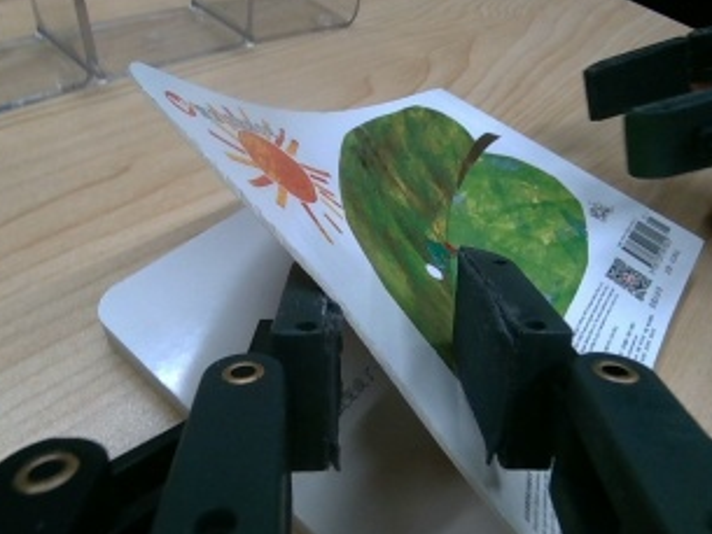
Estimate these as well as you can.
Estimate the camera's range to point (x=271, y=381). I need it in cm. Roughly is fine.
7 centimetres
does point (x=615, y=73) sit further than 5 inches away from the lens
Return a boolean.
true
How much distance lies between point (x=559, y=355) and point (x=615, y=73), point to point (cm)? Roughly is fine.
19 centimetres
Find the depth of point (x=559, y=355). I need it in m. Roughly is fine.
0.07 metres
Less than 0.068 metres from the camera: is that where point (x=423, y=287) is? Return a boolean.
false
